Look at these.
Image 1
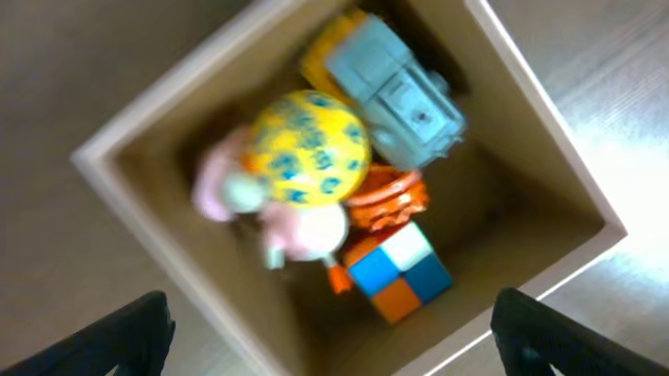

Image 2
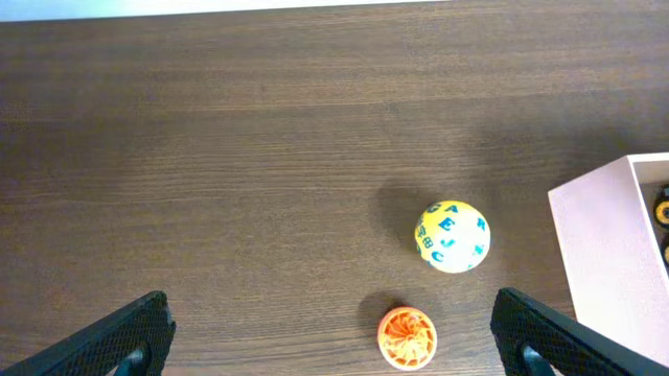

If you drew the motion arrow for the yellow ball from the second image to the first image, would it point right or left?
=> left
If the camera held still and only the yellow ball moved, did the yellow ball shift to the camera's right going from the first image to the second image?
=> yes
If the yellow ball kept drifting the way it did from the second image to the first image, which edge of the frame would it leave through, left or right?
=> left
